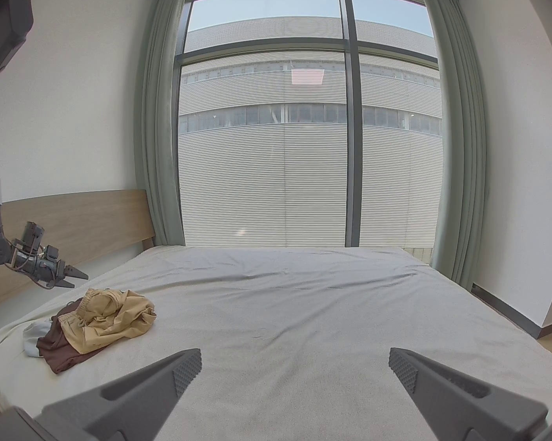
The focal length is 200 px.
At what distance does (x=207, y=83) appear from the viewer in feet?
5.077

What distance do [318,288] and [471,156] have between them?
1551 millimetres

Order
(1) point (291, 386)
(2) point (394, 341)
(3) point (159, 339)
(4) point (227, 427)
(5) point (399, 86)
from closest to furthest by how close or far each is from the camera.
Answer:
1. (4) point (227, 427)
2. (1) point (291, 386)
3. (2) point (394, 341)
4. (3) point (159, 339)
5. (5) point (399, 86)

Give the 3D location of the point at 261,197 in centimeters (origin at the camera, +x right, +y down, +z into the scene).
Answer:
(-11.6, -18.0, 160.2)

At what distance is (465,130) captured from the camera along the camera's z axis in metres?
1.114

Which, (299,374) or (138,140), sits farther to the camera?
(138,140)

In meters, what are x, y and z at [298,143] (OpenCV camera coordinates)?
(0.163, -0.592, 1.535)

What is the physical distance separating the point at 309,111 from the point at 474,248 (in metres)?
1.689

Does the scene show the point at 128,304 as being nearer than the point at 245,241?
Yes

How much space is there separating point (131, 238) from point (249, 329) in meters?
1.262

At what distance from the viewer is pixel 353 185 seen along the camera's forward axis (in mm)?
1407

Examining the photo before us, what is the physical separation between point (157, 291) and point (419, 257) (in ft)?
5.963

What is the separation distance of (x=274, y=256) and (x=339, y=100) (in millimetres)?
1307

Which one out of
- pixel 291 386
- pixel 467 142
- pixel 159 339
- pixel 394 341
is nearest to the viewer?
pixel 291 386

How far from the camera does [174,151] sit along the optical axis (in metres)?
1.562

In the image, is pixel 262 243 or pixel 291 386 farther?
pixel 262 243

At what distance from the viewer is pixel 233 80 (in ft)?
4.991

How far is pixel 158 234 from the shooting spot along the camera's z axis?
1.561 m

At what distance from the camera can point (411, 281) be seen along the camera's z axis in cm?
78.6

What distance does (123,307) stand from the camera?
1.703ft

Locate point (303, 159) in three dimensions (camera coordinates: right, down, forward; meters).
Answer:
(0.204, -0.468, 1.546)

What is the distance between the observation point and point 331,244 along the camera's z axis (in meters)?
1.596

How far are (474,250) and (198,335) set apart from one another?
1.891 metres
